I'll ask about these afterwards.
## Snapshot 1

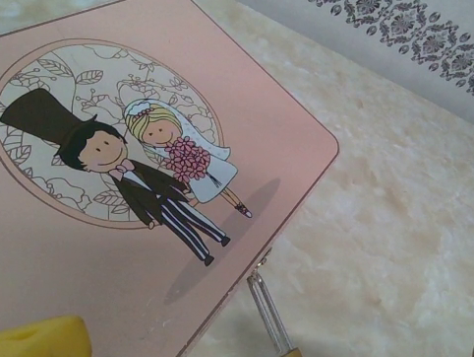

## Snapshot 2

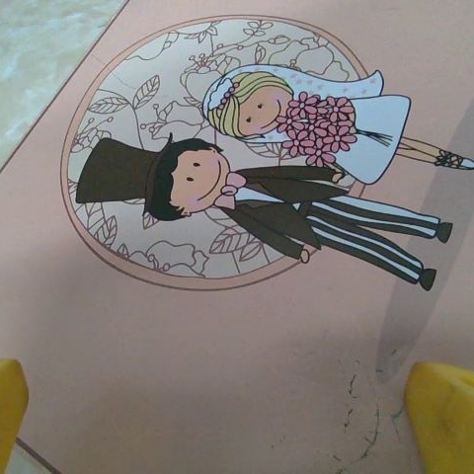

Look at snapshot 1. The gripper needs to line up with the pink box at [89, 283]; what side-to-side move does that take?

8.1 centimetres to the left.

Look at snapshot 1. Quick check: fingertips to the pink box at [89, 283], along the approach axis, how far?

About 6.0 centimetres.

